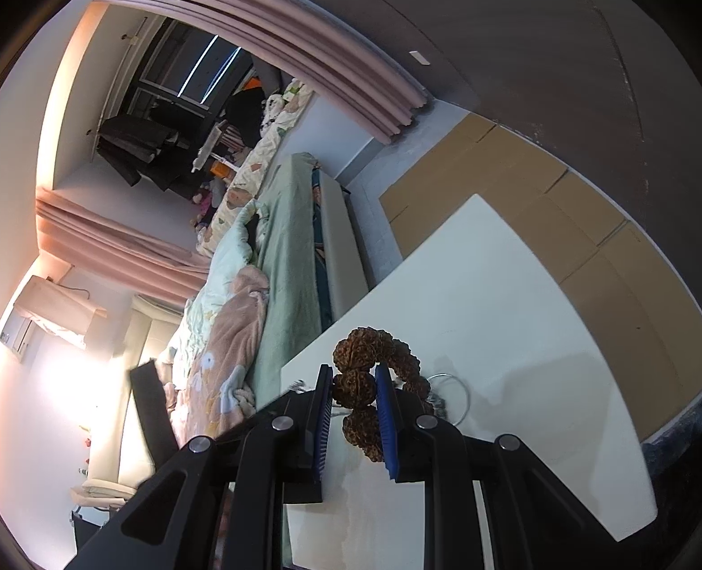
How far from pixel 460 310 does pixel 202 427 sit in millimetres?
642

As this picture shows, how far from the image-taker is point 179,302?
7.371 feet

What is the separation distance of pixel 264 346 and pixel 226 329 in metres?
0.15

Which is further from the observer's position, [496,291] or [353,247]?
[353,247]

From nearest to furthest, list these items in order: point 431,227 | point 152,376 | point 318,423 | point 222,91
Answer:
1. point 318,423
2. point 152,376
3. point 431,227
4. point 222,91

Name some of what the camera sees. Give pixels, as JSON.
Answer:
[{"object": "brown bead bracelet", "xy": [361, 347]}]

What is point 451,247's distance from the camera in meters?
0.29

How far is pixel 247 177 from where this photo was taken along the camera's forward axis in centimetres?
166.1

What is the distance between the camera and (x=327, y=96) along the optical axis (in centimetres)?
123.8

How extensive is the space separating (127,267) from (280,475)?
2.64 metres

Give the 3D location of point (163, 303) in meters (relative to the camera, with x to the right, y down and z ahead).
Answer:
(-1.889, 0.157, 2.298)

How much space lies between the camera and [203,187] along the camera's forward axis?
241.9cm

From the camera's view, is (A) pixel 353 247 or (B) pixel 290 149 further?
(B) pixel 290 149

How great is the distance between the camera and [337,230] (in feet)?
3.76

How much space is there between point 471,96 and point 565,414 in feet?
3.99

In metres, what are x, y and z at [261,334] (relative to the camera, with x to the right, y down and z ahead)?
(-0.229, 0.125, 0.669)

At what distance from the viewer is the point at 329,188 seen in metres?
1.47

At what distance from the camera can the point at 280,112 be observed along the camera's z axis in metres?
1.46
